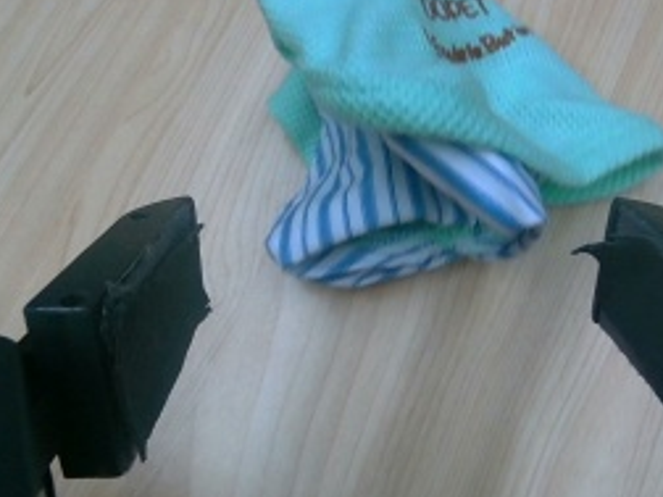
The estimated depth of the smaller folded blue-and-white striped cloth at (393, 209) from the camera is 0.180 m.
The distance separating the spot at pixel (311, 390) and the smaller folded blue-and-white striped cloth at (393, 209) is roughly 0.074 m.
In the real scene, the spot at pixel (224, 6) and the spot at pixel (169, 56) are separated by 0.036 m, point to point.
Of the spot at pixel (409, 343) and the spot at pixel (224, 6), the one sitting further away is the spot at pixel (224, 6).
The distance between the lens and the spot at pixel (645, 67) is 0.213 m.
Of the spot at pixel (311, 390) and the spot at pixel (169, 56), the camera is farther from the spot at pixel (169, 56).
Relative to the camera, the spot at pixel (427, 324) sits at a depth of 0.204 m.
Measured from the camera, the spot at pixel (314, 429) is 0.202 m away.
